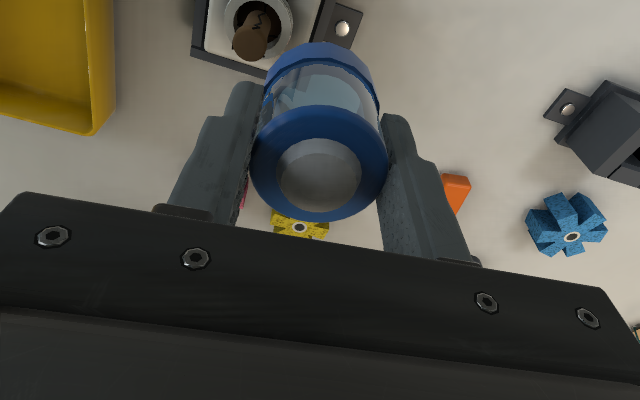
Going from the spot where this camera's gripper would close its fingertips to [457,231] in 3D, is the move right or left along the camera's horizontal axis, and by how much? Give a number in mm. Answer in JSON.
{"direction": "right", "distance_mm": 37}

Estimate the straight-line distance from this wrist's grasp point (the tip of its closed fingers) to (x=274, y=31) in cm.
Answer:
8.2

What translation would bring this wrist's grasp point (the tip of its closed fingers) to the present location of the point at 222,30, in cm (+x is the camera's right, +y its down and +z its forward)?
(-5.3, -6.2, 5.9)

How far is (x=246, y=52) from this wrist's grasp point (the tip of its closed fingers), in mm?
57

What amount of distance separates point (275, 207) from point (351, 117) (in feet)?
0.140

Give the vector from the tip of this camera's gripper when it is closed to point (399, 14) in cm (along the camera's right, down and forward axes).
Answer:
(5.0, -8.6, 9.0)

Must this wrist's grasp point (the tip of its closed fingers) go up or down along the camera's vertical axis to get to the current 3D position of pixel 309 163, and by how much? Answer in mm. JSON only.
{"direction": "down", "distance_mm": 20}

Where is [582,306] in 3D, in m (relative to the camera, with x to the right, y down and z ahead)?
(0.050, 0.020, 0.072)

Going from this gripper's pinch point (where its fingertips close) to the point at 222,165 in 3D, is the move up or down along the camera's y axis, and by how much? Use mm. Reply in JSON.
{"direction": "down", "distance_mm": 22}

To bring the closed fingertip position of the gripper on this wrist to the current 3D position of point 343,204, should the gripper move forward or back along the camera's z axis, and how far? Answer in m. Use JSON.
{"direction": "back", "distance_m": 0.024}

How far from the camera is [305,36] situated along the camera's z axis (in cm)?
21.0

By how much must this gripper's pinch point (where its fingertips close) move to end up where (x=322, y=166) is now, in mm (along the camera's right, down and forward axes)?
(1, 21, -36)

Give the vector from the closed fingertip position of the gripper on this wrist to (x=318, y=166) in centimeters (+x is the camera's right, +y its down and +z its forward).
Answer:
(0.0, 2.1, -3.6)

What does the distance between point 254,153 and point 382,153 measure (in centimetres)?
4.0

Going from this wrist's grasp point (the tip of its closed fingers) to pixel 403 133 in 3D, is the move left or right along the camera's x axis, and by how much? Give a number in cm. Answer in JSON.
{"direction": "right", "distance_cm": 3.0}

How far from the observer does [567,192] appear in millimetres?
335

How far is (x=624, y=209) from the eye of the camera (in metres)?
0.348

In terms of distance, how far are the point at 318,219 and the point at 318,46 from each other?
6.6cm

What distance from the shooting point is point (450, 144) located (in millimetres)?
303

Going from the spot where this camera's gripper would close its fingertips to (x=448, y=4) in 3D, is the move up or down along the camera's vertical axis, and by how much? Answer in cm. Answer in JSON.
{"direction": "up", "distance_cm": 9.0}
